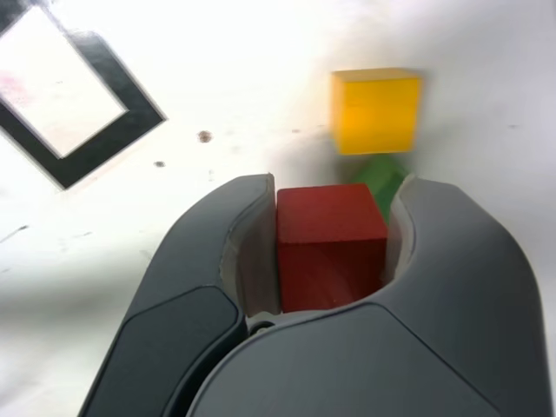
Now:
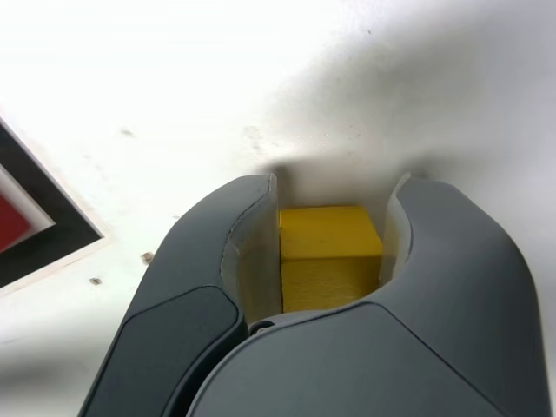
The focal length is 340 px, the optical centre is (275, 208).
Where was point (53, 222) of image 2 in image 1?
[125, 109]
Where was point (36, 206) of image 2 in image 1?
[111, 95]
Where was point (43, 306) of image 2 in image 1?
[116, 194]
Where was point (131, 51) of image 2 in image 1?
out of view
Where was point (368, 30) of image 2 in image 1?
out of view
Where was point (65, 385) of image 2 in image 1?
[133, 275]
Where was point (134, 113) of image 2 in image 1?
out of view
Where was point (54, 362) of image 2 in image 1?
[124, 252]
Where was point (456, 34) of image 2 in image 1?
out of view
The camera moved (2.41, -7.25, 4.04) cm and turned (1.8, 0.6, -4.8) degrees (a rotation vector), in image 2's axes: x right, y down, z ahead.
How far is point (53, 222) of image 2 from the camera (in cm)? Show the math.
Match in image 1: (125, 109)
Lens distortion: small
Corrected for the turn = (125, 109) rotated by (-1.8, -0.6, 4.8) degrees = (130, 108)
Disparity in y = 108 − 222 = -114 px
Pixels from centre = 108 − 208 = -100 px
Depth = (focal length × move down − pixels from centre × move ahead) / disparity = (340 × (-7.25) − (-100) × 4.04) / (-114) = (-2465 − (-404)) / (-114) = -2061 / (-114) = 18.1 cm
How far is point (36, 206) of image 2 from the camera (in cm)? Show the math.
Match in image 1: (111, 95)
Lens distortion: small
Corrected for the turn = (111, 95) rotated by (-1.8, -0.6, 4.8) degrees = (118, 93)
Disparity in y = 93 − 206 = -113 px
Pixels from centre = 93 − 208 = -115 px
Depth = (focal length × move down − pixels from centre × move ahead) / disparity = (340 × (-7.25) − (-115) × 4.04) / (-113) = (-2465 − (-464.6)) / (-113) = -2000.4 / (-113) = 17.7 cm
